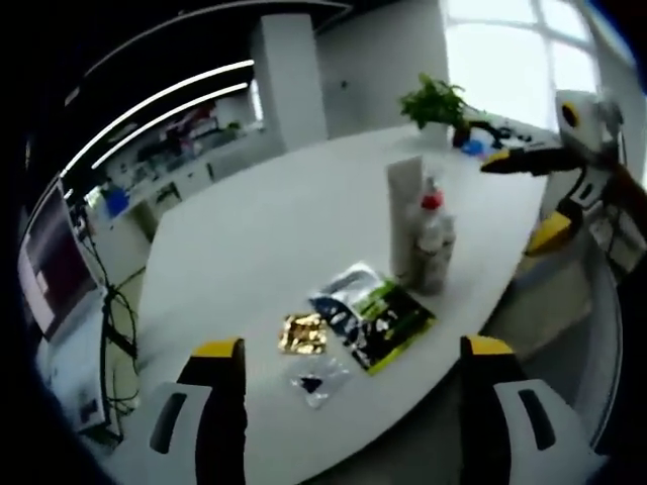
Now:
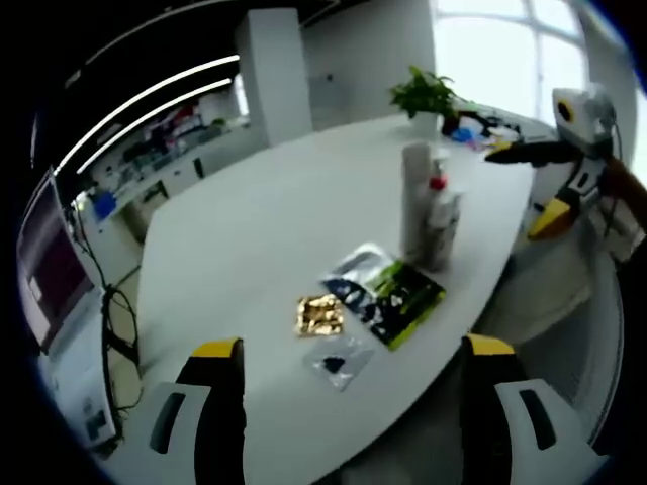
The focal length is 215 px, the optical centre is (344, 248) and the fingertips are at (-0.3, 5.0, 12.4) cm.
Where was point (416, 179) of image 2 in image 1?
[405, 198]
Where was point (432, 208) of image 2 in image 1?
[423, 229]
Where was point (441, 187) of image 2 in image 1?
[435, 206]
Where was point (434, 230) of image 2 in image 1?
[424, 253]
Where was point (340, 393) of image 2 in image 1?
[317, 411]
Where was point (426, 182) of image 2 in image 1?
[417, 201]
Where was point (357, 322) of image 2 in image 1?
[339, 344]
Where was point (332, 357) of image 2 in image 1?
[310, 377]
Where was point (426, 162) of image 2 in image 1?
[418, 180]
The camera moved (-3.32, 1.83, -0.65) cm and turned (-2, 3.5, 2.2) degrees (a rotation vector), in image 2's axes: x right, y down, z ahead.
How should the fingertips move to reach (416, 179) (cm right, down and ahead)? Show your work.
In image 1: (405, 198)
Lens distortion: too large to triangulate
Depth by eye ~ 22.2 cm
Right of the camera ~ 7.9 cm
Down from the camera ~ -7.7 cm
From the fingertips = (right, down, depth) - fingertips = (7.9, -7.7, 22.2) - (-0.3, 5.0, 12.4) = (8.2, -12.7, 9.8) cm
If I closed now, would that point be between the fingertips? no
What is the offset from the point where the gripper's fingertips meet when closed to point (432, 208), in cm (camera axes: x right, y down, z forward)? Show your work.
In image 1: (423, 229)
Lens distortion: too large to triangulate
Depth by eye ~ 24.7 cm
Right of the camera ~ 10.8 cm
Down from the camera ~ -4.9 cm
From the fingertips = (right, down, depth) - fingertips = (10.8, -4.9, 24.7) - (-0.3, 5.0, 12.4) = (11.1, -9.9, 12.3) cm
If I closed now, would that point be between the fingertips? no
